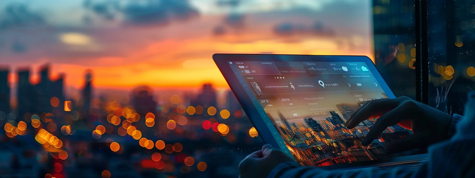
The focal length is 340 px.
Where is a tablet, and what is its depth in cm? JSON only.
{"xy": [311, 103], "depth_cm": 49.7}
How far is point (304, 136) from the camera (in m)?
0.46
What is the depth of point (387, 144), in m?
0.49
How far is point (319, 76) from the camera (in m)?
0.53
